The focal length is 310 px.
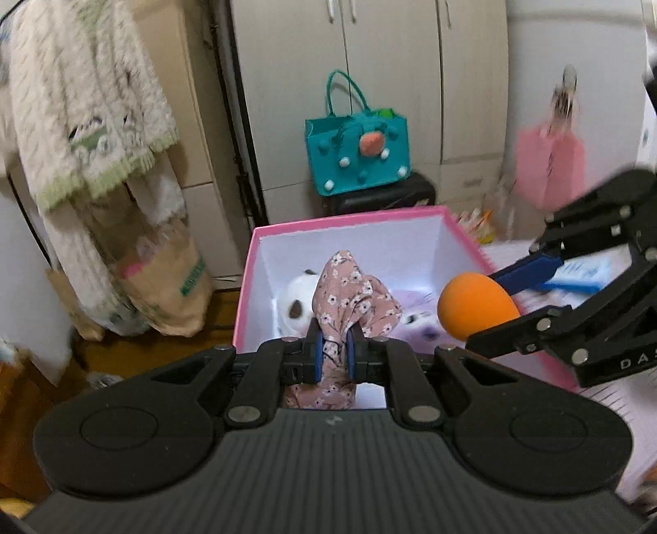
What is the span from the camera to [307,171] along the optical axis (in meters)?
1.036

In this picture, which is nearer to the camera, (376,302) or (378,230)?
(376,302)

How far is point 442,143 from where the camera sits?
1.089m

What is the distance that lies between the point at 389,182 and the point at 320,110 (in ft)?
1.079

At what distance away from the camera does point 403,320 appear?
28.0cm

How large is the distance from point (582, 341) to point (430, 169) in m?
1.155

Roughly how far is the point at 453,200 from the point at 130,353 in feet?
5.151

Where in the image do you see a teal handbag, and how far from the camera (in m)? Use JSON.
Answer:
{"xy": [357, 152], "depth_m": 0.838}

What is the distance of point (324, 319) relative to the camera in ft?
0.433

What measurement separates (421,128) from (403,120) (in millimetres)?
268

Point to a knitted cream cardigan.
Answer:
(81, 123)

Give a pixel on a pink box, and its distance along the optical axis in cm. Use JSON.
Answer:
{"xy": [349, 220], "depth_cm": 31.2}

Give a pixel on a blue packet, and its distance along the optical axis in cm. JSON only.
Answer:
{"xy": [582, 279], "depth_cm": 28.0}

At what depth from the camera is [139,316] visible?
3.135 feet

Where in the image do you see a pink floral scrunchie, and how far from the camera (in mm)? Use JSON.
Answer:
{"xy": [353, 299], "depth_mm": 137}

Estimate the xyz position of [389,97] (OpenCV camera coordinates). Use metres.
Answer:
(0.201, -0.535, 0.948)

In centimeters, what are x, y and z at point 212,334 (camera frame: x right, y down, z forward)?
(-48.4, 33.3, 115.6)

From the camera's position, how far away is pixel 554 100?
0.739 m

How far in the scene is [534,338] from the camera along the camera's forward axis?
0.112 m

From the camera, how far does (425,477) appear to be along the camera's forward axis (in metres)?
0.041

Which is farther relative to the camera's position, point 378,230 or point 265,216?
point 265,216

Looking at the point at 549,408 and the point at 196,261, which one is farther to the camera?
the point at 196,261
